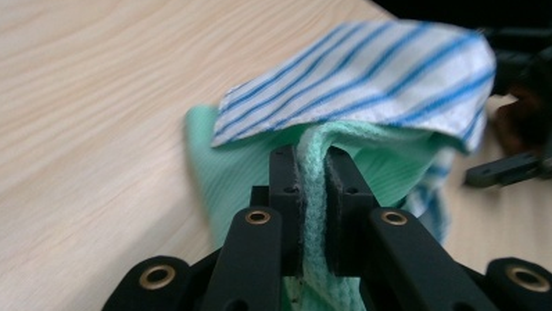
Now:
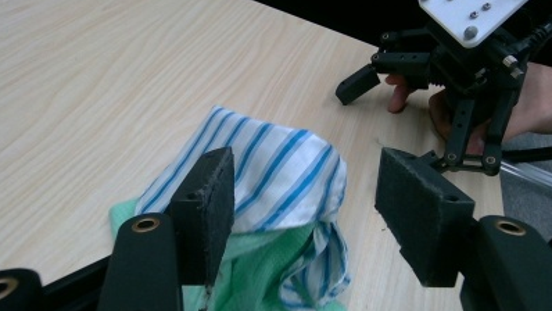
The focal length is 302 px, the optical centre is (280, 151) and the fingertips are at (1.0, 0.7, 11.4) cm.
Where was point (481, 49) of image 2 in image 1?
out of view
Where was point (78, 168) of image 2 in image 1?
[146, 80]
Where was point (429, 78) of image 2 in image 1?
[519, 82]
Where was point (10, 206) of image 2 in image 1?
[65, 100]
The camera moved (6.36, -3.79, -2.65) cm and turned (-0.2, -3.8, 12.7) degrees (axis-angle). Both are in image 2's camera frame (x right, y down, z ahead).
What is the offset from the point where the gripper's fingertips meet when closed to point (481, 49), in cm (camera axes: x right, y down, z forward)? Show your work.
Match in image 1: out of view, so can't triangulate
Depth by eye: about 19.8 cm
Right of the camera: about 13.4 cm
Down from the camera: about -6.8 cm
Offset = (right, down, depth) - fingertips = (13.4, -6.8, 19.8) - (1.0, 0.7, 11.4) = (12.4, -7.5, 8.4) cm
Is that point where the fingertips would close? no
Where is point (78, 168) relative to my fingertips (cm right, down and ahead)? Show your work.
Match in image 1: (146, 80)
Lens distortion: small
With the camera's turn undone = (146, 80) rotated by (0.2, 3.8, -12.7) degrees = (157, 109)
Parallax in x = 157 - 78 = 79 px
Pixels from centre = 157 - 280 = -123 px
Depth = (focal length * move right - pixels from centre * move ahead) / parallax = (302 * 6.36 - (-123) * (-2.65)) / 79 = (1920.72 - 325.95) / 79 = 1594.77 / 79 = 20.2 cm
Right of the camera: about -13.7 cm
Down from the camera: about 1.1 cm
Offset = (right, down, depth) - fingertips = (-13.7, 1.1, 20.2) - (1.0, 0.7, 11.4) = (-14.7, 0.4, 8.8) cm
Is that point where the fingertips would close? no
